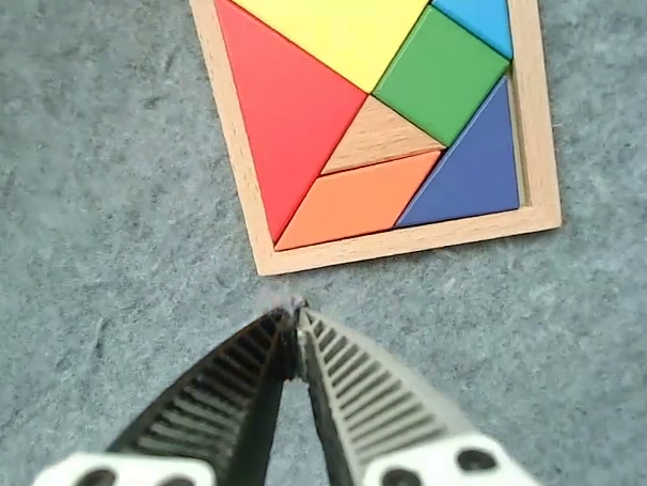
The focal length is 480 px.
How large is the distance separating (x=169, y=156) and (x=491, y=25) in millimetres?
135

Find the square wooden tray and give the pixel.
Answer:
(410,240)

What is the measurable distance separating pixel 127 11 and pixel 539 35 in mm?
157

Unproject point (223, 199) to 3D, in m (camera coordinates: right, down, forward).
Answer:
(-0.043, -0.019, 0.207)

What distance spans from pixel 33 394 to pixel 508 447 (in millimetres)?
229

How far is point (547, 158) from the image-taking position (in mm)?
178

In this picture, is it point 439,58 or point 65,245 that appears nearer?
point 439,58

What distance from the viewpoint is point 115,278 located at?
0.222 m

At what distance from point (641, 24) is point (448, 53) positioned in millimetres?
69

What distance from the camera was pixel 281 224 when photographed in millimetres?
196

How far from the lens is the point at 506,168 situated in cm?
18.2

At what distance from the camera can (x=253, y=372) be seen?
0.103m

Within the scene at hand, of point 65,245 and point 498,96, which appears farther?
point 65,245

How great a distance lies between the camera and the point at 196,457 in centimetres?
7.9

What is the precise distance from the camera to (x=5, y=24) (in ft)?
0.661

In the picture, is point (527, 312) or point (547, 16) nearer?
point (547, 16)

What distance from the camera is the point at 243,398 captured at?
0.095 metres

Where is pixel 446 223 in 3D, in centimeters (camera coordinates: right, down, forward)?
(4.8, -0.7, 18.8)
